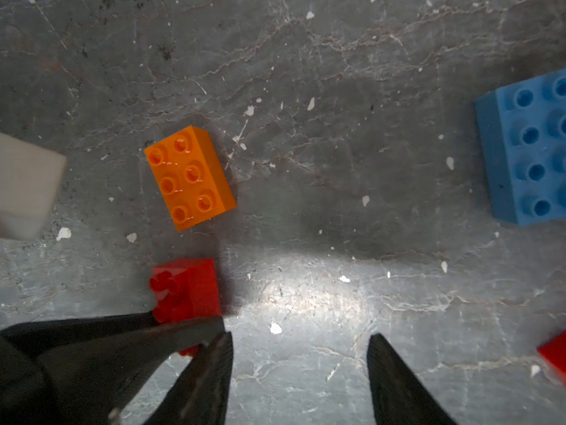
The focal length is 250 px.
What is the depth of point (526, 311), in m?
0.15
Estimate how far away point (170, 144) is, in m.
0.14
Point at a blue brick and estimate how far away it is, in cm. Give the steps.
Pixel: (534, 149)
Edges: (522, 81), (546, 220)
Size in the image = √((546 - 522)² + (220 - 81)²) = 141 px
True size ≈ 6.3 cm
Depth = focal length · true size / size in the image = 250 · 6.3 / 141 = 11.2 cm
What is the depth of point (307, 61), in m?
0.14
